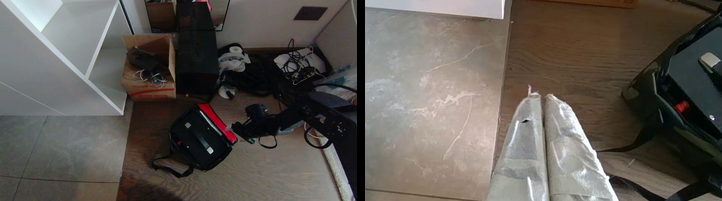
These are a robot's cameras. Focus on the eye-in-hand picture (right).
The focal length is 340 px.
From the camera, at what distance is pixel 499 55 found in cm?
77.9

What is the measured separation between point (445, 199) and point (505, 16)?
0.450 m

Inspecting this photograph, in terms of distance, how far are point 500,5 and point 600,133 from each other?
333 millimetres

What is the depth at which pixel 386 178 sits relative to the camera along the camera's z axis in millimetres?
635

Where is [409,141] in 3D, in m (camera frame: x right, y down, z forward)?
(-0.279, 0.086, 0.671)

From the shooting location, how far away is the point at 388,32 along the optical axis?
77.5 cm

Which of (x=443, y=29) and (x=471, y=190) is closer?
(x=471, y=190)

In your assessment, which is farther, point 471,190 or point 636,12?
point 636,12

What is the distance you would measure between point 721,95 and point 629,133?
18.7cm

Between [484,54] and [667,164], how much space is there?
46.5 centimetres

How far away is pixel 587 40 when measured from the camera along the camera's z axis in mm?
820

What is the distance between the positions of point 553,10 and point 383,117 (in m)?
0.472

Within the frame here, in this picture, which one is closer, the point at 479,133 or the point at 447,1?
the point at 447,1

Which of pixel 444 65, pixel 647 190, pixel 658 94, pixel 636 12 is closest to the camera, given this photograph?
pixel 658 94

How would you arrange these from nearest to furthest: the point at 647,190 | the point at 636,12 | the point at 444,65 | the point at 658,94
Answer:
1. the point at 658,94
2. the point at 647,190
3. the point at 444,65
4. the point at 636,12

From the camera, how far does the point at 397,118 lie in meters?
0.688

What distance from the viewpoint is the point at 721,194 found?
0.685 metres

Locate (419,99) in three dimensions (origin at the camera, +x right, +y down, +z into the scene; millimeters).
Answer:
(-270, -3, 713)

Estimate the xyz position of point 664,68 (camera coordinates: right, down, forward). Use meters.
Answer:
(0.218, -0.056, 0.630)

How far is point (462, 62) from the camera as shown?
76.1 centimetres

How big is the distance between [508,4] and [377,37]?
0.326m

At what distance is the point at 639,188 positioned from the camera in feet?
2.222

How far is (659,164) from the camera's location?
0.712 meters
